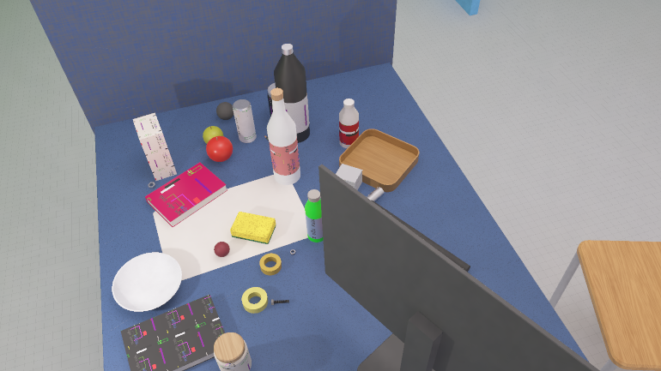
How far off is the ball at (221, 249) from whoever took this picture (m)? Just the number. 1.34
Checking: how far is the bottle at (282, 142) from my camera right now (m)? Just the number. 1.41
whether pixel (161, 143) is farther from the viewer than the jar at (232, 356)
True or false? True.
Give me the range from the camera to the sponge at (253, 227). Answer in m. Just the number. 1.39
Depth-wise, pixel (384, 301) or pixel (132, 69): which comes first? pixel (384, 301)
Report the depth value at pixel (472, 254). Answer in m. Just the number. 1.36
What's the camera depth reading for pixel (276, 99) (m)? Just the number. 1.33
